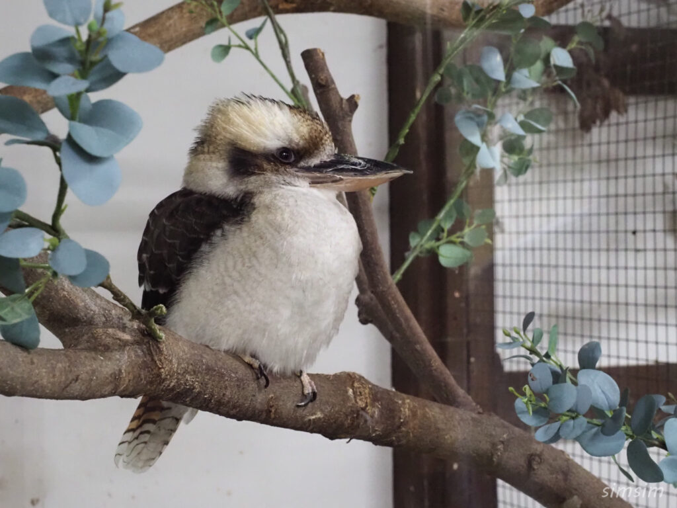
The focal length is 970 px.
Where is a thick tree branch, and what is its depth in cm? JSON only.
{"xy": [371, 258], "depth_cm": 74.0}
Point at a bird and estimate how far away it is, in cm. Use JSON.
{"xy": [252, 251], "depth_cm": 61.5}
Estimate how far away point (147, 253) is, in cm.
63.5
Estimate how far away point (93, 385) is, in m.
0.49
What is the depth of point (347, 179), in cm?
63.2
